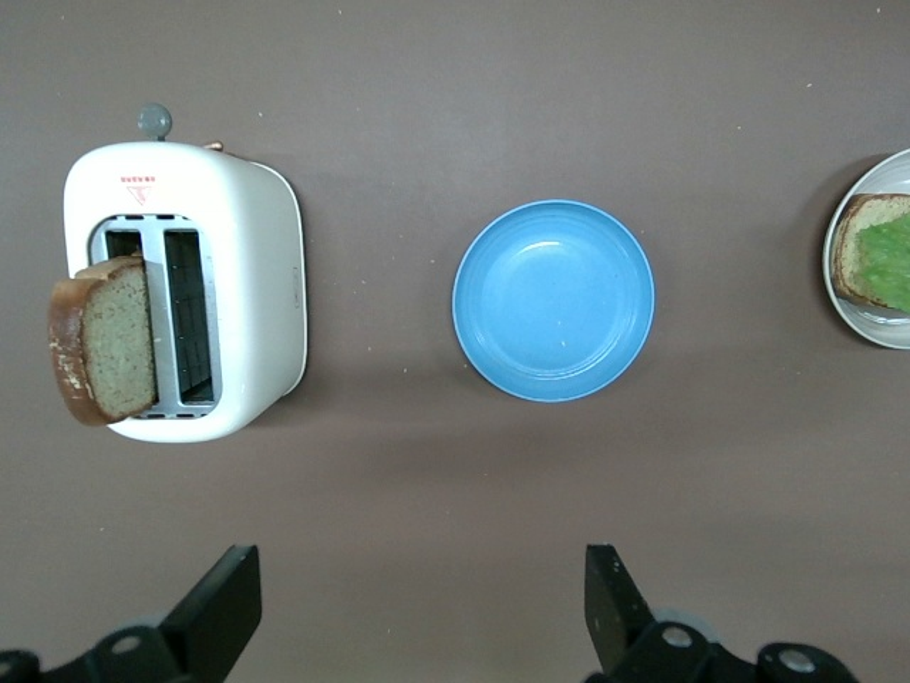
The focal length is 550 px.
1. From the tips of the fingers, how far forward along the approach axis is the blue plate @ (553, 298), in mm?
Approximately 397 mm.
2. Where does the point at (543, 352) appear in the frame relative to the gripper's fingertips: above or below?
The point at (543, 352) appears above the gripper's fingertips in the frame.
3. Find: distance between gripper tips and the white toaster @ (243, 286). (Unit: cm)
About 29.9 cm straight-line.
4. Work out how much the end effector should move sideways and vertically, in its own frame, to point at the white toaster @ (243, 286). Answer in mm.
Shift 148 mm left and 86 mm up.
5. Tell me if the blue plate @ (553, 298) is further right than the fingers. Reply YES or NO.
YES
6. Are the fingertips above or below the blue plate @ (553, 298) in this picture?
The fingertips appear below the blue plate @ (553, 298) in the picture.
